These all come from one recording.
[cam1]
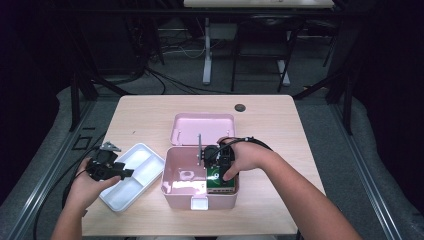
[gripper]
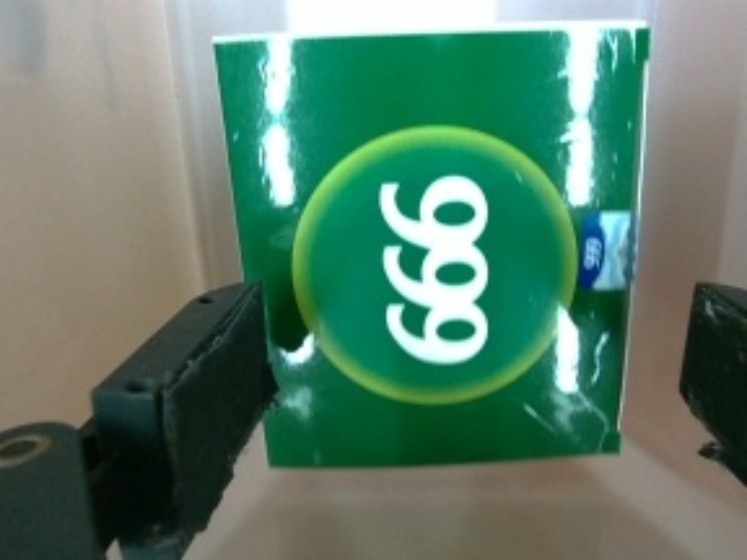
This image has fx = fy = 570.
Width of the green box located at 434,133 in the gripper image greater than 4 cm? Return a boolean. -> True
